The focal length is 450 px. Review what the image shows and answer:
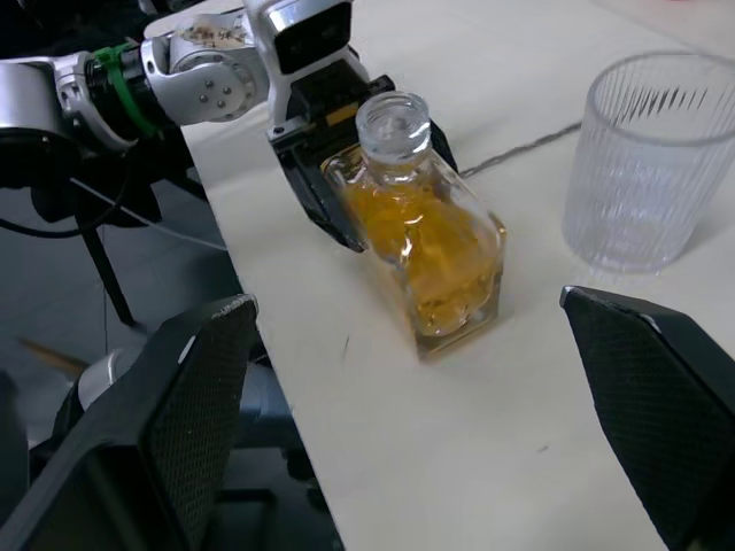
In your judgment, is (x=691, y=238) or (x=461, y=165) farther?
(x=461, y=165)

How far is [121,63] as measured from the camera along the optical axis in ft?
0.942

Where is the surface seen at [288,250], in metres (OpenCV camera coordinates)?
(-0.053, -0.013, 0.310)

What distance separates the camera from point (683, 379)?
6.5cm

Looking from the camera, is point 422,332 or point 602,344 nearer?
point 602,344

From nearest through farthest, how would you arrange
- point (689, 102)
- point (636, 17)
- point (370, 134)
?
1. point (370, 134)
2. point (689, 102)
3. point (636, 17)

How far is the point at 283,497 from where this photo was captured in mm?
908

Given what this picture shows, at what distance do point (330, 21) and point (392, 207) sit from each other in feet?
0.332

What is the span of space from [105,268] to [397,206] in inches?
44.15

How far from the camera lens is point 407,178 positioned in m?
0.189

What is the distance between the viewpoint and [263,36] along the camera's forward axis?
217 mm

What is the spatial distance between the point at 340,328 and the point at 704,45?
0.359 metres

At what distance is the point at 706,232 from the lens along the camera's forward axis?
0.257 metres

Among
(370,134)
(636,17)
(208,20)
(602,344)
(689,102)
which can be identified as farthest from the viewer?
(636,17)

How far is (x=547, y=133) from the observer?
12.89 inches

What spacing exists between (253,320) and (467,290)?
12.6cm

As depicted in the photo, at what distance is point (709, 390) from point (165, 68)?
12.65 inches

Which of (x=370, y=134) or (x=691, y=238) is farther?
(x=691, y=238)

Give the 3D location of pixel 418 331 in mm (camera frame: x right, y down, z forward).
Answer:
(26, 30, 224)

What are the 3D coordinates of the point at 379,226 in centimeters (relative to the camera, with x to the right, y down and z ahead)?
(0.6, -1.9, 19.8)

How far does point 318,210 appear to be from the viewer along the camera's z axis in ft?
0.735

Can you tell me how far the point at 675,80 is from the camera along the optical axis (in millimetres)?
220
